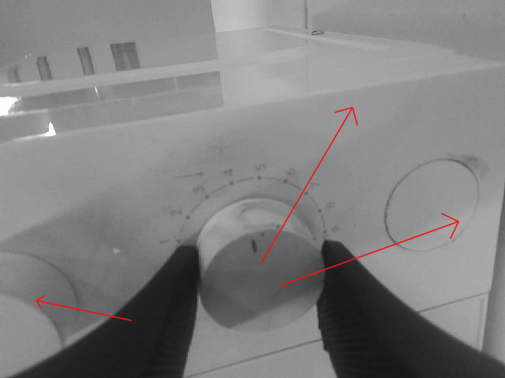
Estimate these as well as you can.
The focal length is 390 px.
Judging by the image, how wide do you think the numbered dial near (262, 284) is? approximately 3.3 centimeters
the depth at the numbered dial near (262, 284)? approximately 10.7 centimeters
